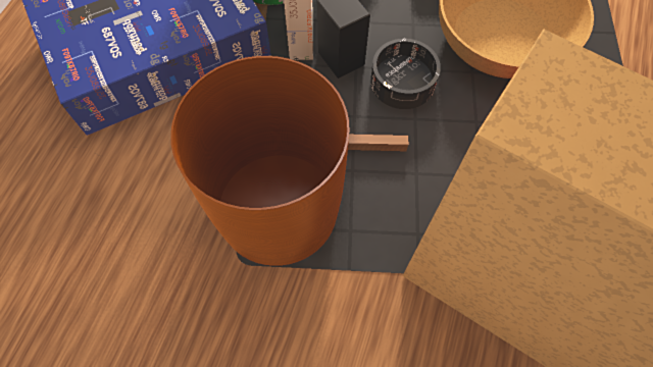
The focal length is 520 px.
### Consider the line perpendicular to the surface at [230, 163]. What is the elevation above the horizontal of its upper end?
4 deg

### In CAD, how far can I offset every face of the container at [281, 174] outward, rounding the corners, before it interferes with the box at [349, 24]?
87mm

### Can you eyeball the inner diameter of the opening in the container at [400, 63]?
53mm

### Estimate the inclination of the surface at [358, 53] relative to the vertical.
0 deg

